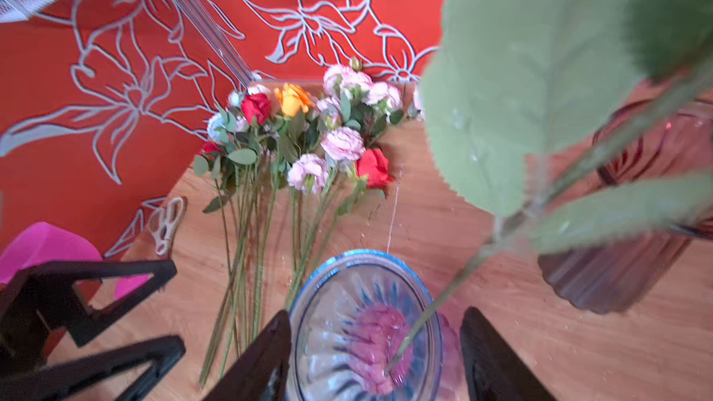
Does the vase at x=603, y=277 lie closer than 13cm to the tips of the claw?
No.
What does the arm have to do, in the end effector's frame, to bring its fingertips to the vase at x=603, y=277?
Right: 20.5cm, down: 10.6cm, forward: 12.0cm.
